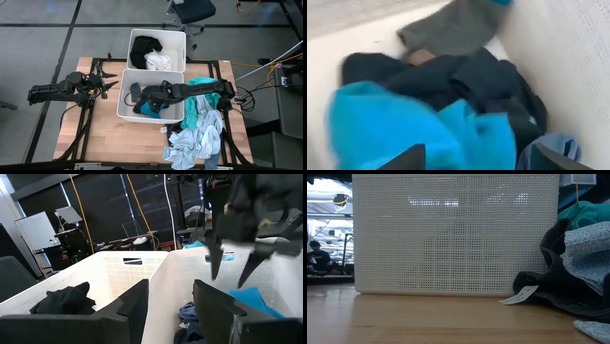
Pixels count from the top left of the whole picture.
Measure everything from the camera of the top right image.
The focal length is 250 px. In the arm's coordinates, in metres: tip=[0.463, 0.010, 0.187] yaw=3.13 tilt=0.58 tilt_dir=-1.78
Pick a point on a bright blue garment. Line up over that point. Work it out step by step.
Bright blue garment: pixel (389, 128)
Where the gripper would land: (466, 160)
Gap right in the picture ≈ -0.046 m
Gap up in the picture ≈ 0.019 m
Picture right, in the arm's axes = (cos(yaw), sin(yaw)) = (cos(3.13), sin(3.13)) = (-1.000, 0.012)
Picture up, in the arm's axes = (-sin(yaw), cos(yaw)) = (-0.012, -1.000)
Move = gap right × picture right + gap up × picture up = -0.046 × (-1.000, 0.012) + 0.019 × (-0.012, -1.000) = (0.046, -0.020) m
Target = tip + move = (0.463, 0.010) + (0.046, -0.020) = (0.509, -0.010) m
Length of the move = √(0.046² + (-0.020)²) = 0.050 m
Lined up before moving (within 0.02 m)? 0.050 ≥ 0.02, so no
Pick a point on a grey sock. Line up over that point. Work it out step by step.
Grey sock: pixel (457, 21)
Where the gripper would land: (466, 160)
Gap right in the picture ≈ 0.011 m (measured parallel to the ground, though from here the point appears left of the landing spot)
Gap up in the picture ≈ 0.176 m
Picture right, in the arm's axes = (cos(yaw), sin(yaw)) = (cos(3.13), sin(3.13)) = (-1.000, 0.012)
Picture up, in the arm's axes = (-sin(yaw), cos(yaw)) = (-0.012, -1.000)
Move = gap right × picture right + gap up × picture up = 0.011 × (-1.000, 0.012) + 0.176 × (-0.012, -1.000) = (-0.013, -0.176) m
Target = tip + move = (0.463, 0.010) + (-0.013, -0.176) = (0.450, -0.166) m
Length of the move = √((-0.013)² + (-0.176)²) = 0.176 m
Lined up before moving (within 0.02 m)? 0.176 ≥ 0.02, so no
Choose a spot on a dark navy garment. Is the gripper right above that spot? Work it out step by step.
Dark navy garment: pixel (465, 82)
Where the gripper would land: (466, 160)
Gap right in the picture ≈ 0.011 m
Gap up in the picture ≈ 0.075 m
Picture right, in the arm's axes = (cos(yaw), sin(yaw)) = (cos(3.13), sin(3.13)) = (-1.000, 0.012)
Picture up, in the arm's axes = (-sin(yaw), cos(yaw)) = (-0.012, -1.000)
Move = gap right × picture right + gap up × picture up = 0.011 × (-1.000, 0.012) + 0.075 × (-0.012, -1.000) = (-0.012, -0.075) m
Target = tip + move = (0.463, 0.010) + (-0.012, -0.075) = (0.451, -0.065) m
Length of the move = √((-0.012)² + (-0.075)²) = 0.076 m
Lined up (within 0.02 m)? 0.076 ≥ 0.02, so no
